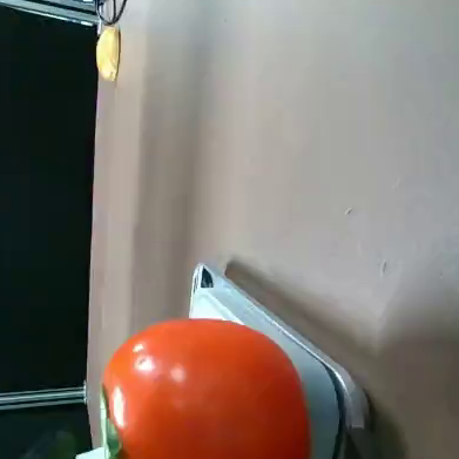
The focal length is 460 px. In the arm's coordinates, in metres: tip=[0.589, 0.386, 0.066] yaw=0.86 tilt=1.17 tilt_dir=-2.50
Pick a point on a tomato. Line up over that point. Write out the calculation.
Tomato: at (208, 416)
Going straight down, the gripper lands at: (373, 410)
Gap right in the image ≈ 0.028 m, after correcting for the viewing angle (in raw pixels, the point is left of the landing spot)
Gap up in the image ≈ 0.011 m
Image right, in the arm's axes = (cos(yaw), sin(yaw)) = (cos(0.86), sin(0.86)) = (0.652, 0.758)
Image up, in the arm's axes = (-sin(yaw), cos(yaw)) = (-0.758, 0.652)
Move = gap right * image right + gap up * image up = 0.028 * (0.652, 0.758) + 0.011 * (-0.758, 0.652) = (0.010, 0.028) m
Target = tip + move = (0.589, 0.386) + (0.010, 0.028) = (0.599, 0.414) m
Distance to move = sqrt(0.010^2 + 0.028^2) = 0.030 m
Lined up before the move (within 0.02 m)? 0.030 >= 0.02, so no
